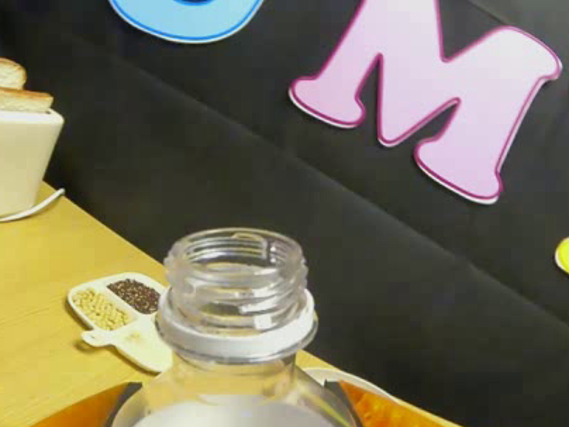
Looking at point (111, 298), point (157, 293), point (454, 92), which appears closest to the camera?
point (111, 298)

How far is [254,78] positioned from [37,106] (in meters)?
0.310

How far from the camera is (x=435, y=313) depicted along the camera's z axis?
2.114 feet

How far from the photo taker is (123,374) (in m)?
0.373

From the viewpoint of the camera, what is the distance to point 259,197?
0.664m

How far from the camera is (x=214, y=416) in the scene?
9.3cm

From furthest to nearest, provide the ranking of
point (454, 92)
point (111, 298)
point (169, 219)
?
point (169, 219), point (454, 92), point (111, 298)

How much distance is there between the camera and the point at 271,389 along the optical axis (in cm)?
9.6

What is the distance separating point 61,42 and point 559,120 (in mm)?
835

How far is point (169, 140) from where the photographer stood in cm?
67.7

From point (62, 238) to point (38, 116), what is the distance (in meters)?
0.199

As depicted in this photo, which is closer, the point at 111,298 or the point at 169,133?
the point at 111,298

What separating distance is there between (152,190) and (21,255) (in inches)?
9.95

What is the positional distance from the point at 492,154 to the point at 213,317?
618 mm

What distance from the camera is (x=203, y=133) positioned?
667 millimetres

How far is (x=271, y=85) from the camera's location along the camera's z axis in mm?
643

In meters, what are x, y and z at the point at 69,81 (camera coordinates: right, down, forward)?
(-0.364, -0.261, 0.699)

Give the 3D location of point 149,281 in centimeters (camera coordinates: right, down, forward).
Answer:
(-16.5, 9.8, 55.1)

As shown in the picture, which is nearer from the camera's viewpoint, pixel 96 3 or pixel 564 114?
pixel 564 114

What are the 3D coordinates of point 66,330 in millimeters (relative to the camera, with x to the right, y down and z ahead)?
(-206, 131, 395)

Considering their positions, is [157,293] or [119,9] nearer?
[157,293]

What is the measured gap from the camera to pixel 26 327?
14.34 inches

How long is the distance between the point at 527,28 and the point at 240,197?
53.5cm
